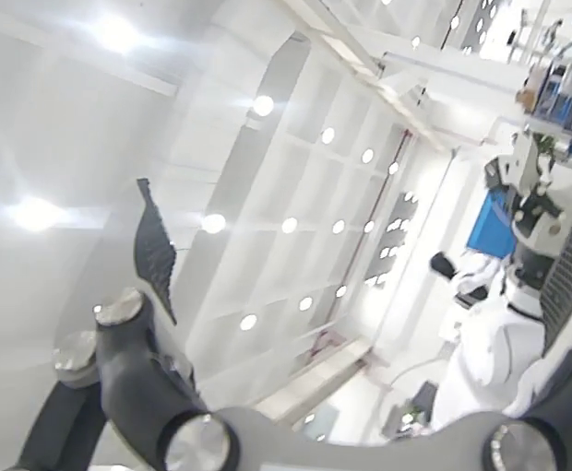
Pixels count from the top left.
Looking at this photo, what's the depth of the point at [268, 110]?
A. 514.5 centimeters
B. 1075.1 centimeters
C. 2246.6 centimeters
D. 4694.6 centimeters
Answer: A. 514.5 centimeters
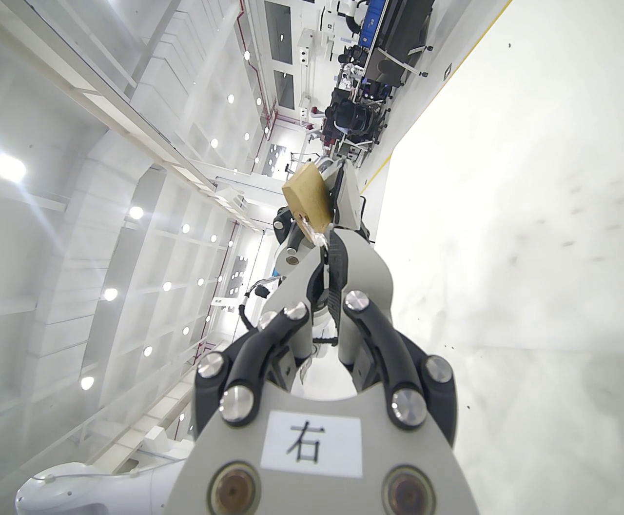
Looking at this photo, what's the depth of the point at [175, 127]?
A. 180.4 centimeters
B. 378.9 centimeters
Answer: B. 378.9 centimeters
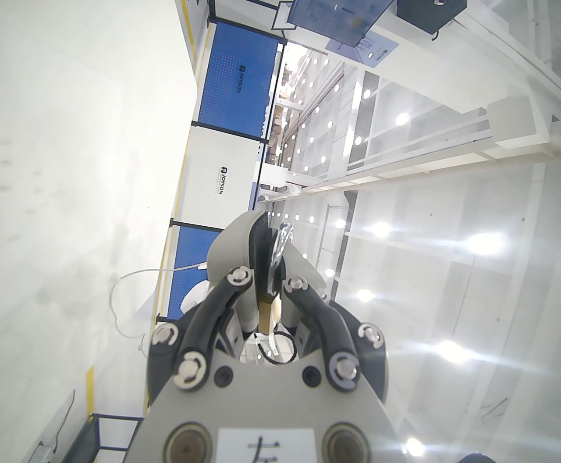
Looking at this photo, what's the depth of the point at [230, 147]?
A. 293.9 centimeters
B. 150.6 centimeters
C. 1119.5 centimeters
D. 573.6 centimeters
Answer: A. 293.9 centimeters
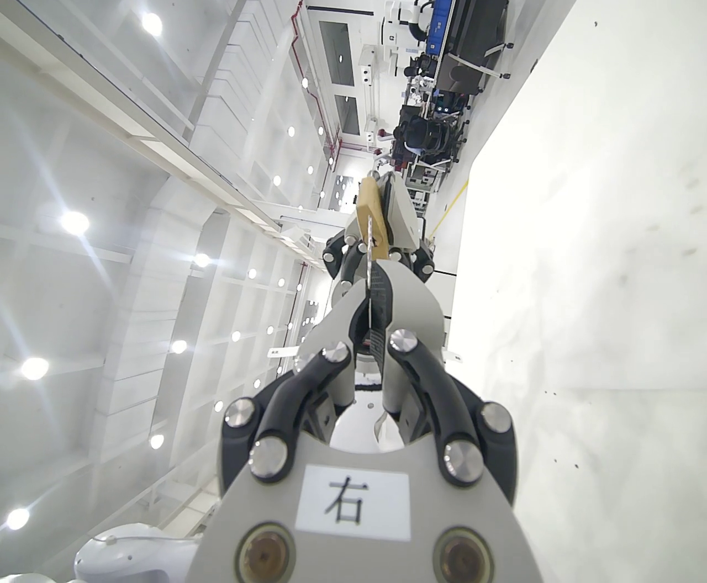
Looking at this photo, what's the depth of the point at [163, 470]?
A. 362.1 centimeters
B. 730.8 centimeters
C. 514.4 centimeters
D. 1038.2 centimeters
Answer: A. 362.1 centimeters
